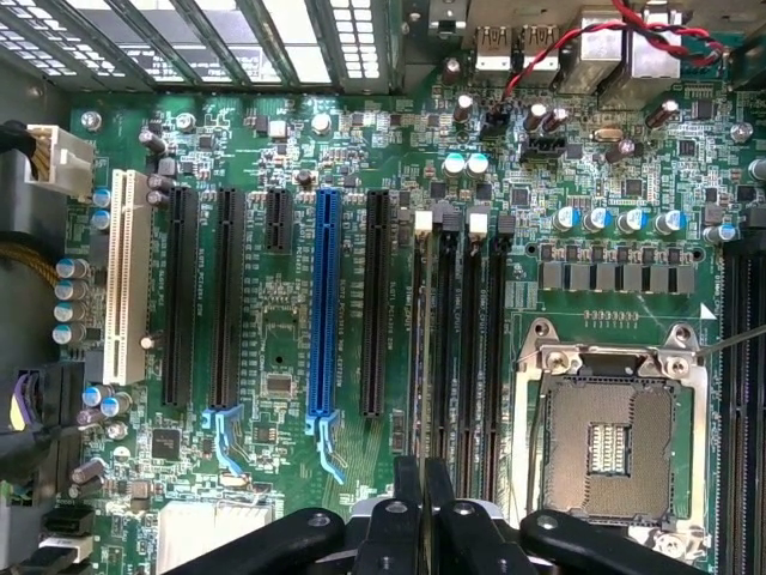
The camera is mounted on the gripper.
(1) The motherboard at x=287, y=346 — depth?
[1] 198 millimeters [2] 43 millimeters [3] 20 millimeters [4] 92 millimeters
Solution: [1] 198 millimeters
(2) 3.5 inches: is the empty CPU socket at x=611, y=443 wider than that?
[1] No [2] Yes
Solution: [1] No
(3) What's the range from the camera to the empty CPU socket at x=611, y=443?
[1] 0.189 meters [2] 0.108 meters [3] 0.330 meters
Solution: [1] 0.189 meters
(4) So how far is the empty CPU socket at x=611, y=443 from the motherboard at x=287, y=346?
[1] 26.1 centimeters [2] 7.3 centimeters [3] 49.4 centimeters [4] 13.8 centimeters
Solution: [4] 13.8 centimeters
